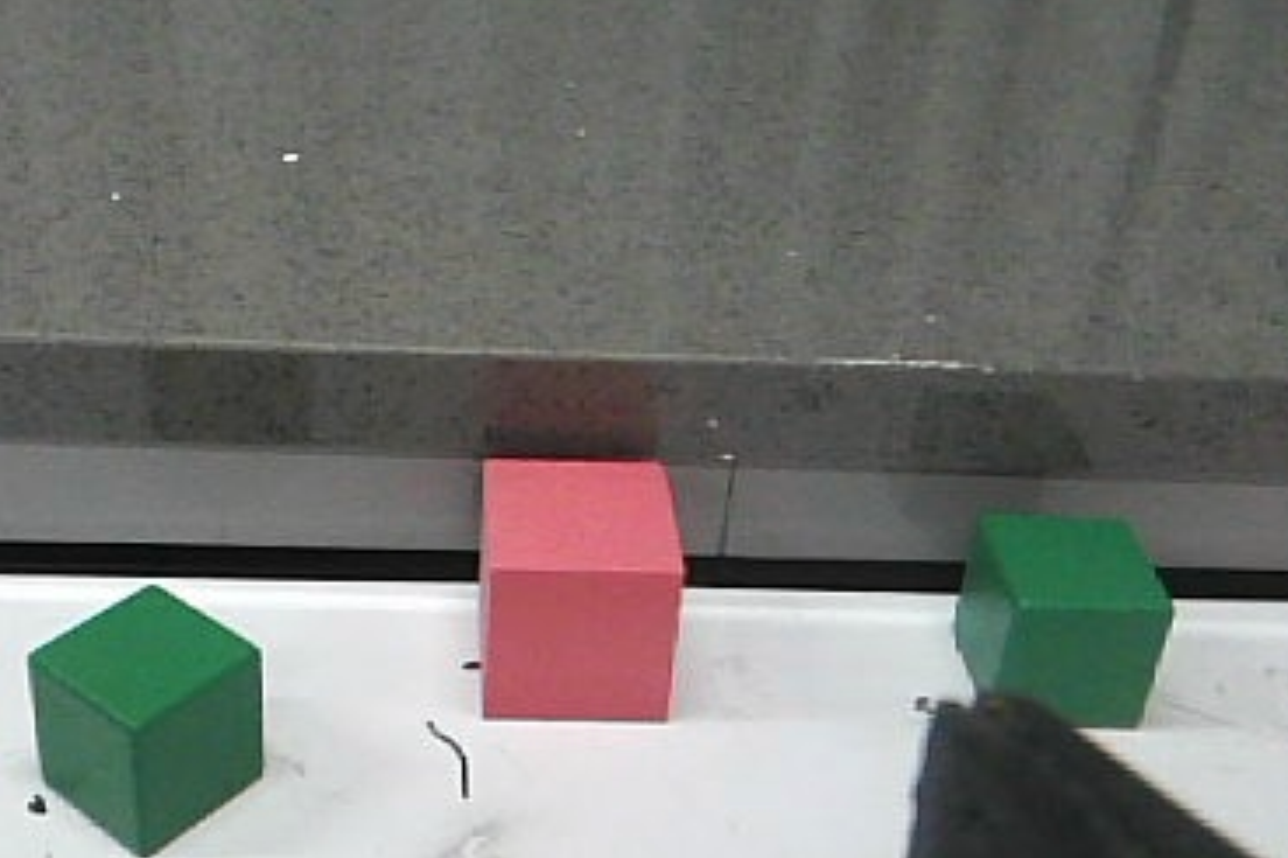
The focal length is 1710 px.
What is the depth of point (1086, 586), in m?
0.529
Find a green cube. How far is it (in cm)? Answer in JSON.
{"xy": [145, 691], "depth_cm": 47.3}
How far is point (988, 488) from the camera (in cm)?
58.1
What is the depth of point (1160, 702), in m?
0.557
